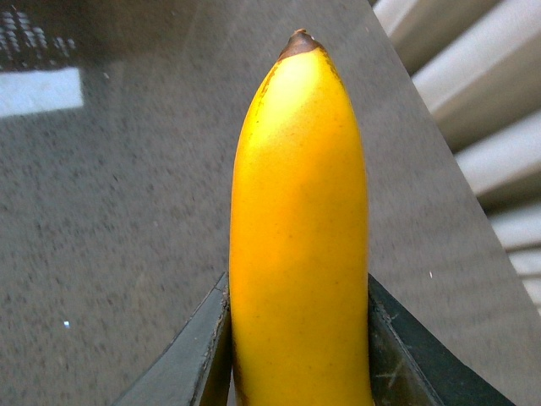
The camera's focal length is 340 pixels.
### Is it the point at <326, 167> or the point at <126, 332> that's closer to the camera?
The point at <326, 167> is nearer the lens.

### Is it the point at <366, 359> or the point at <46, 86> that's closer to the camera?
The point at <366, 359> is nearer the lens.

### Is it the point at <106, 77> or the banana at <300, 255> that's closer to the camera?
The banana at <300, 255> is nearer the lens.

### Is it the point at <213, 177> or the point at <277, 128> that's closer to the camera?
The point at <277, 128> is nearer the lens.

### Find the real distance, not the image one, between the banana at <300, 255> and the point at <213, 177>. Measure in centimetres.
They're about 23.9 centimetres apart.

